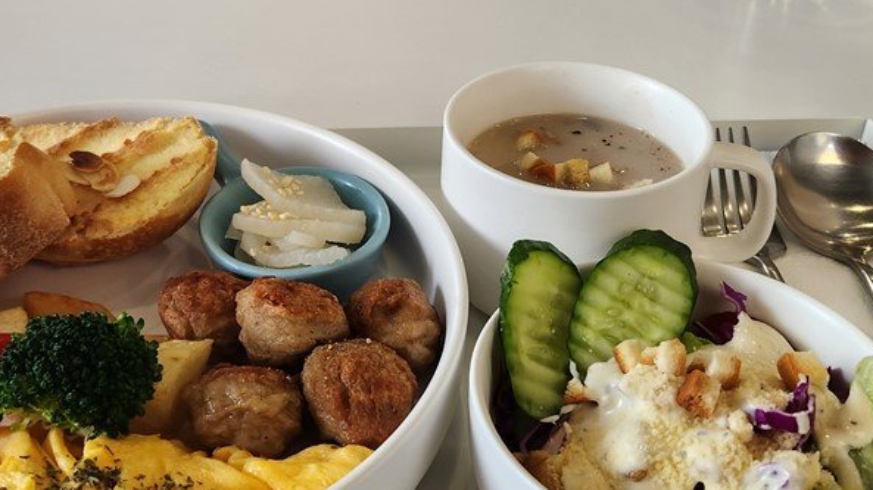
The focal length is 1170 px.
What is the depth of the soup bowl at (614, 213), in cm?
37.3
